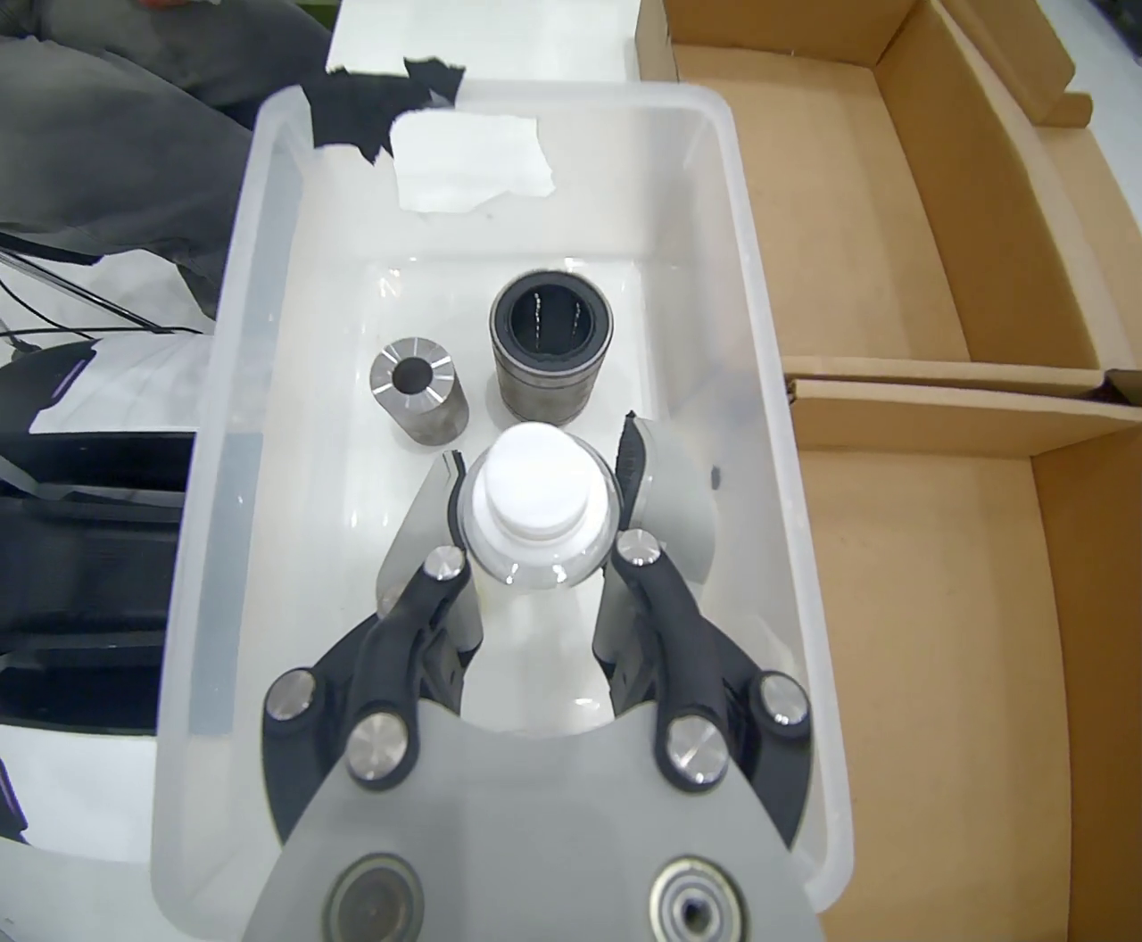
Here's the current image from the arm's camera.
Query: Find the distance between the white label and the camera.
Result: 20.4 cm.
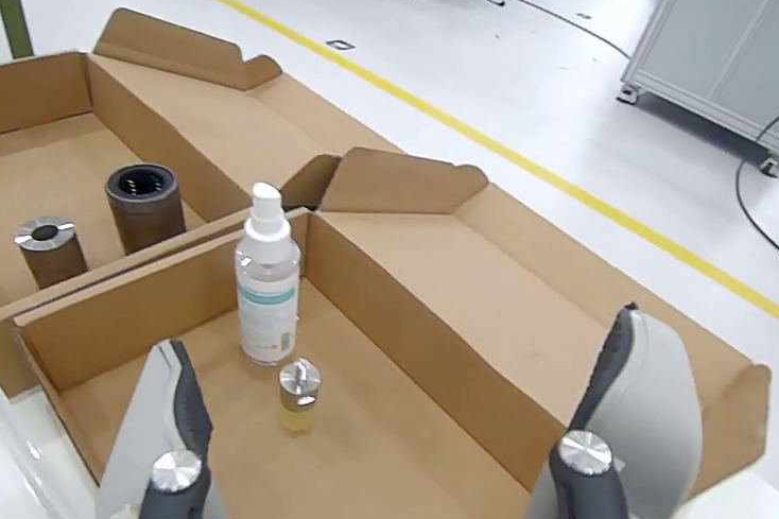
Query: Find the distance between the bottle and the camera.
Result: 31.8 cm.
